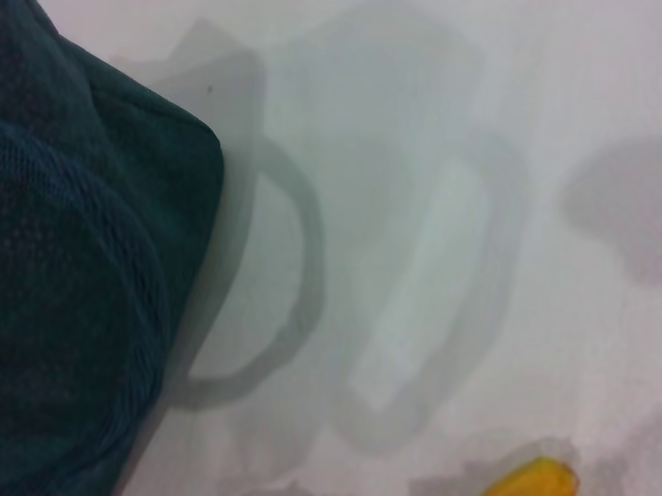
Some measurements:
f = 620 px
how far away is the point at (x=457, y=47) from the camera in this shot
27.3 centimeters
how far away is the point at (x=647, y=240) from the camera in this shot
22.0 centimeters
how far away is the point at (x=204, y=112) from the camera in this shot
32.2 centimeters
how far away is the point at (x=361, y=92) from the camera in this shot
28.6 centimeters
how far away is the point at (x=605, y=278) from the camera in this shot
22.2 centimeters
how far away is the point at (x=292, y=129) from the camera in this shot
29.6 centimeters
